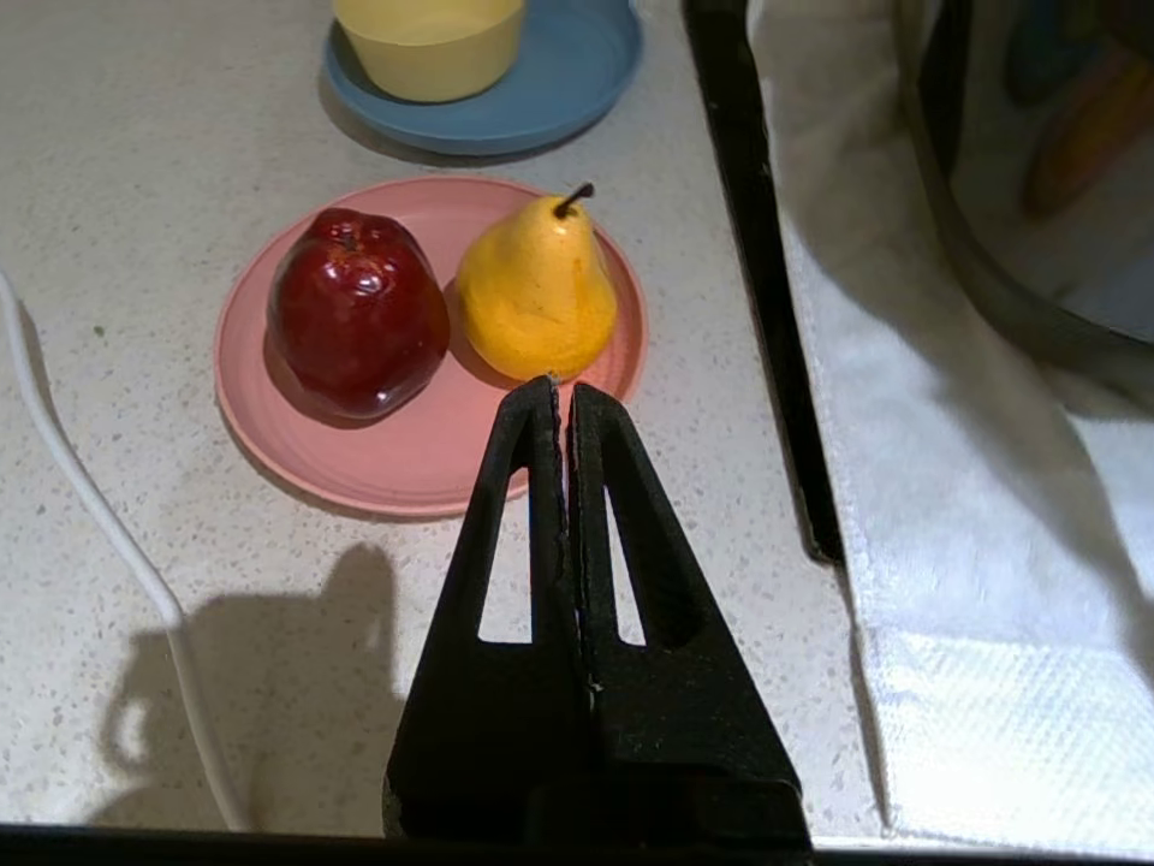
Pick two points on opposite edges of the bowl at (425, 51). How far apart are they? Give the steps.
Physical size ≈ 9.4 cm
Edge pixels: (354, 51), (517, 51)
Size in pixels = 517 - 354 = 163 px
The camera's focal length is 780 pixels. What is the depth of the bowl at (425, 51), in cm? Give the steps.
Distance from the camera = focal length · physical size / size in pixels = 780 · 9.4 / 163 = 45.0 cm
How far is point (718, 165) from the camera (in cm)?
43.1
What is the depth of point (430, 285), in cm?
31.8
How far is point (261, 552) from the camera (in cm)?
32.2
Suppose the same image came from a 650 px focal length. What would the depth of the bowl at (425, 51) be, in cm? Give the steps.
Distance from the camera = focal length · physical size / size in pixels = 650 · 9.4 / 163 = 37.5 cm
